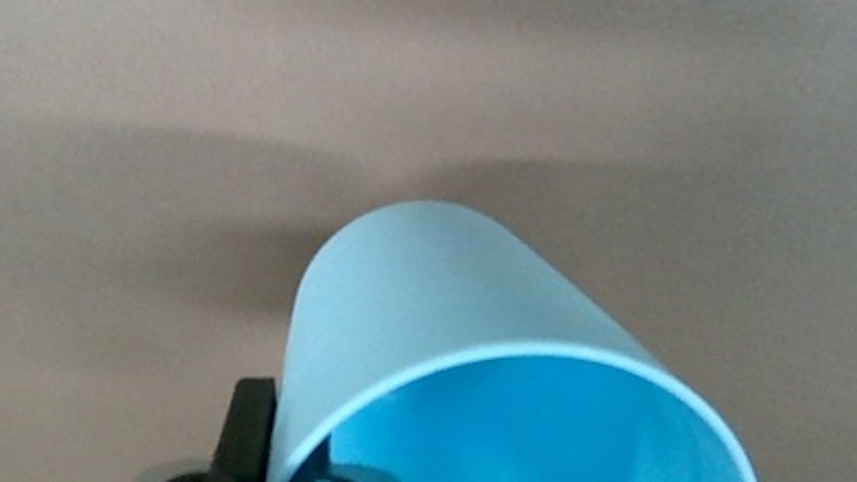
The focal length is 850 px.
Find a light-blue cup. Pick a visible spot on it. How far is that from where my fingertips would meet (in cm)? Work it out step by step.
Where the fingertips would meet: at (280, 459), depth ≈ 16.4 cm
Light-blue cup: at (461, 404), depth ≈ 20.5 cm
Forward = object depth − fingertip depth = 20.5 − 16.4 = 4.1 cm
Right of the fingertips ≈ 4.1 cm
Down from the fingertips ≈ 0.2 cm
Total distance = √(forward² + right² + down²) = √(4.1² + 4.1² + 0.2²) = 5.8 cm
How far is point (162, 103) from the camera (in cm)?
23.5
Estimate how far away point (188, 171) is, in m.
0.240
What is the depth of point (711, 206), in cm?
23.9
